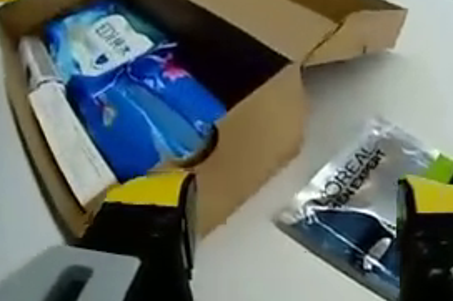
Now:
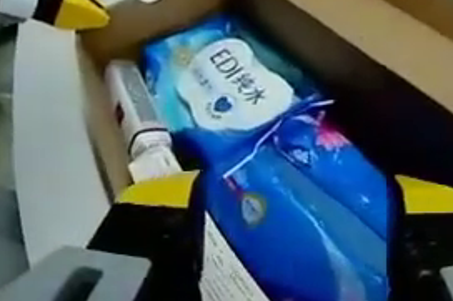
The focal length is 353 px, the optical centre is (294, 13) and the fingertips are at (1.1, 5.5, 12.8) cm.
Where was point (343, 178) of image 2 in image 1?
[178, 94]
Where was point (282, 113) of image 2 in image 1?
[139, 55]
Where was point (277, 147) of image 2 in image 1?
[130, 75]
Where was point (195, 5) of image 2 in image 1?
out of view
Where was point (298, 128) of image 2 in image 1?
[149, 64]
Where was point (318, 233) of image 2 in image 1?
[148, 124]
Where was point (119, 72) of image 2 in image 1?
[28, 44]
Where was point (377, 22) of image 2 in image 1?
out of view
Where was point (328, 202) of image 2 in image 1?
[161, 105]
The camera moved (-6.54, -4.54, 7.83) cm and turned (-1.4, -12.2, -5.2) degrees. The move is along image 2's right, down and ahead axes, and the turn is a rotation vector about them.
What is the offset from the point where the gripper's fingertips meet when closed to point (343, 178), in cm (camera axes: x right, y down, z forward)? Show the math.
Match in image 1: (178, 94)
Lens distortion: too large to triangulate
Depth by eye ~ 18.2 cm
Right of the camera ~ 2.8 cm
Down from the camera ~ 9.3 cm
From the fingertips = (right, down, depth) - fingertips = (2.8, 9.3, 18.2) - (1.1, 5.5, 12.8) = (1.7, 3.8, 5.4) cm
Between the fingers? no
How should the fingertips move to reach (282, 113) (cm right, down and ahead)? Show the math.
Match in image 1: (139, 55)
Lens distortion: large, but it has little effect on this depth
Without the rotation = (139, 55) rotated by (1.4, 12.2, 5.2) degrees = (220, 34)
Parallax in y = 34 - 113 = -79 px
Pixels from centre = 34 - 13 = 21 px
Depth = (focal length * move down - pixels from centre * move ahead) / parallax = (353 * (-4.54) - 21 * 7.83) / (-79) = (-1602.62 - 164.43) / (-79) = -1767.05 / (-79) = 22.4 cm
Right of the camera ~ -0.8 cm
Down from the camera ~ 6.5 cm
From the fingertips = (right, down, depth) - fingertips = (-0.8, 6.5, 22.4) - (1.1, 5.5, 12.8) = (-1.9, 1.0, 9.6) cm
Between the fingers? no
